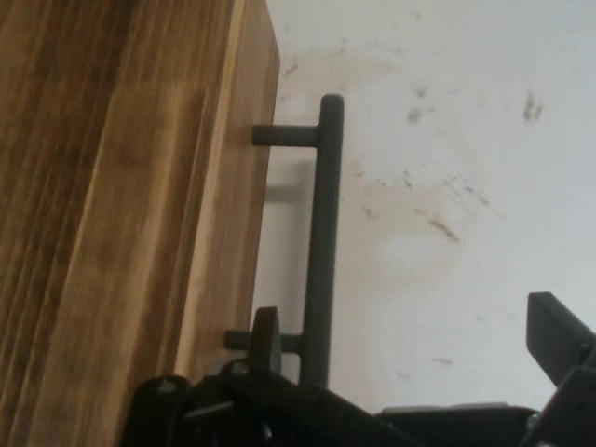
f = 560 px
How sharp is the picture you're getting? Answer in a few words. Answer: Rather soft and slightly blurry.
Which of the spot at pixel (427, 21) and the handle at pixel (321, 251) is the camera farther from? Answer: spot at pixel (427, 21)
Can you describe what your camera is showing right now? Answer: A wooden piece of furniture, perhaps a drawer or cabinet, fills the left side, with a dark bar handle mounted on its face. To the right is a pale, whitish surface with brown smudges and scuff marks. My black gripper fingers come in from the bottom and right edges, with one of them near the lower end of the handle.
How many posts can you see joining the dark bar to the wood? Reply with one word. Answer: Two
